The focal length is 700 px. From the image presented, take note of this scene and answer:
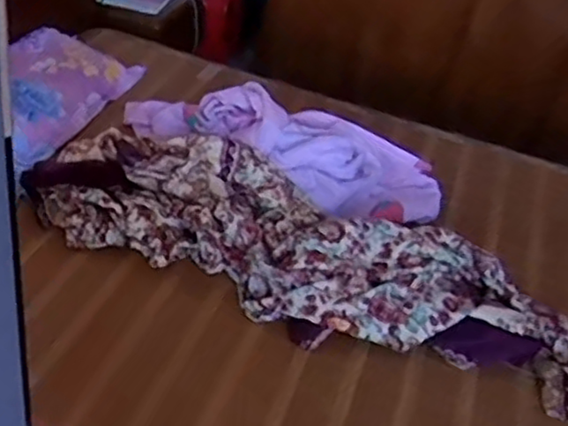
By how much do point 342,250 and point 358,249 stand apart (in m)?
0.033

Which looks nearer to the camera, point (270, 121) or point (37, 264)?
point (37, 264)

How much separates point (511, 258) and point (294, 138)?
0.629 meters

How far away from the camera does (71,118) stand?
1.839 metres

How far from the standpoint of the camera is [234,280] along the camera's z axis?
1.483 m

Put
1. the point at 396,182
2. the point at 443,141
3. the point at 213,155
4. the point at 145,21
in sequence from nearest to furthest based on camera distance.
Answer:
1. the point at 213,155
2. the point at 396,182
3. the point at 443,141
4. the point at 145,21

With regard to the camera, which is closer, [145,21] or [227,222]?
[227,222]

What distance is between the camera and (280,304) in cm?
142.9

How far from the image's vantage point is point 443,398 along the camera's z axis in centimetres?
137.9

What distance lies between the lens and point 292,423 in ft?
4.628

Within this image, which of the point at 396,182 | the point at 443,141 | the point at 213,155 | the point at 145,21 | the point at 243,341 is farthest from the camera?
the point at 145,21

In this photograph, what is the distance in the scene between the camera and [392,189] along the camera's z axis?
1.797 m

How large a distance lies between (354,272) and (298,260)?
0.116 meters

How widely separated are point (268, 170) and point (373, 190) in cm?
27.6

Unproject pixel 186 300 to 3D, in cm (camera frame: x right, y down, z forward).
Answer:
(-21.1, 18.9, 150.8)

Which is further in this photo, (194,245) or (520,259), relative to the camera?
(520,259)

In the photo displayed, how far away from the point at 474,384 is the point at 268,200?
1.914ft

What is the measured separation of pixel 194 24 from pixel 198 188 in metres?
1.294

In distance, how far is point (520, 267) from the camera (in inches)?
71.10

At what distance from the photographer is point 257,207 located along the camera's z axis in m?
1.617

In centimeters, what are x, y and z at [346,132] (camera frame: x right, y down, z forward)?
(15.5, -20.3, 178.0)

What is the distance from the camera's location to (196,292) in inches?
59.37

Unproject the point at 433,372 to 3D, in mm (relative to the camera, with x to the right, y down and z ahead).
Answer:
(286, 308, 1398)
